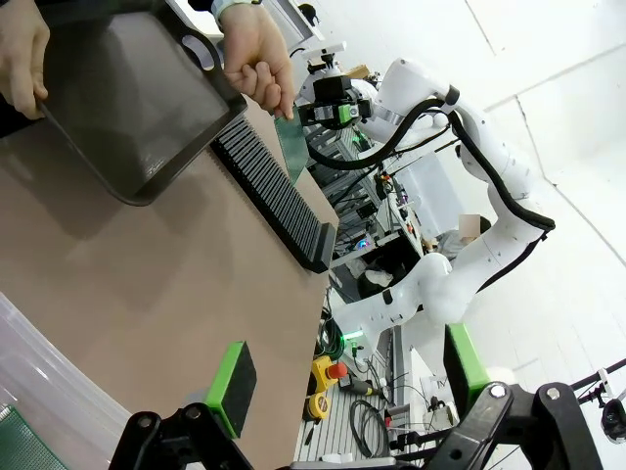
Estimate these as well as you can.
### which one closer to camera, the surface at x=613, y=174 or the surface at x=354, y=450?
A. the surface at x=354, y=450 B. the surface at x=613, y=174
A. the surface at x=354, y=450

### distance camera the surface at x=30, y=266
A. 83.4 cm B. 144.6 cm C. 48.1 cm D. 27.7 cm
D. 27.7 cm

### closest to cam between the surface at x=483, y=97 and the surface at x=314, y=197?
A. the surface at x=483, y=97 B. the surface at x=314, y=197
B. the surface at x=314, y=197

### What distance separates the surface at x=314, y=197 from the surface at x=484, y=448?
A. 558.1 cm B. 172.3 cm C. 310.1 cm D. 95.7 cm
D. 95.7 cm

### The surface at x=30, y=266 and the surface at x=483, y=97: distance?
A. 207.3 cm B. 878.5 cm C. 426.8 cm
C. 426.8 cm

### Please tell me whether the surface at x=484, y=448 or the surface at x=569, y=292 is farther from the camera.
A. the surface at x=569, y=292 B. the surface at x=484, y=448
A. the surface at x=569, y=292

